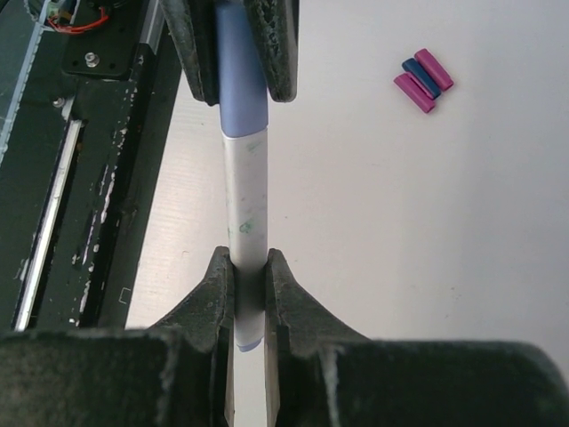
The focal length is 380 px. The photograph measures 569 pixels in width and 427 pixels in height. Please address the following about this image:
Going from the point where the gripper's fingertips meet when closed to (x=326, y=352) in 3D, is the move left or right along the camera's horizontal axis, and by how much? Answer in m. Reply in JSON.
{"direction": "right", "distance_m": 0.017}

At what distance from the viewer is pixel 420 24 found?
0.360 m

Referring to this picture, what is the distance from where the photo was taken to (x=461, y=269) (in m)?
0.313

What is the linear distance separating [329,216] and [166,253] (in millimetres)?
144

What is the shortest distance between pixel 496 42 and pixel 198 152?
28.4 centimetres

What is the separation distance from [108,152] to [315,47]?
218 mm

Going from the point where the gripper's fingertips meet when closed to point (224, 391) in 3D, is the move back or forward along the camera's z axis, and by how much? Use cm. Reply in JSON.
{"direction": "back", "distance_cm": 7.5}

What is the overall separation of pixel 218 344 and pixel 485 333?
0.295 metres

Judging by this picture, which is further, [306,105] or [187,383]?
[306,105]

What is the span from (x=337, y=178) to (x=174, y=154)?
14.9 centimetres

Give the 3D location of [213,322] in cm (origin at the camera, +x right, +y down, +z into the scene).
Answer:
(-1.5, 2.3, 8.0)

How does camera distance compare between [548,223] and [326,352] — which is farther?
[548,223]

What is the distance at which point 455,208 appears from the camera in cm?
32.3

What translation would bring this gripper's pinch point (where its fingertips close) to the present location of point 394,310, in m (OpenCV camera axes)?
(0.098, 0.060, 0.160)

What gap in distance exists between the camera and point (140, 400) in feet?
0.104

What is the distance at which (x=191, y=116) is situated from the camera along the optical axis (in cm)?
35.3

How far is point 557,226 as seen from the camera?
1.039 feet

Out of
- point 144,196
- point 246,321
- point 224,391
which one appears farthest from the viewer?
point 144,196

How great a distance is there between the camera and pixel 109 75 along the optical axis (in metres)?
0.358

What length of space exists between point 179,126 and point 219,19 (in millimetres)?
291

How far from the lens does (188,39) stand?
0.077 metres

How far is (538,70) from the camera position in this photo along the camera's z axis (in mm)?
345

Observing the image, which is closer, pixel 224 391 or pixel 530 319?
pixel 224 391

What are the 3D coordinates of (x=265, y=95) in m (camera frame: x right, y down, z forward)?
(-0.005, -0.028, 0.091)

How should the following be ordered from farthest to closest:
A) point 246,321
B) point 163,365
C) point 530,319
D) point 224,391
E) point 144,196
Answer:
1. point 144,196
2. point 530,319
3. point 246,321
4. point 224,391
5. point 163,365

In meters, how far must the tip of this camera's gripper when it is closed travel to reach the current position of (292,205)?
0.184

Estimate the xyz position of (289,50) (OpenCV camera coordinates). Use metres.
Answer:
(0.001, -0.034, 0.081)
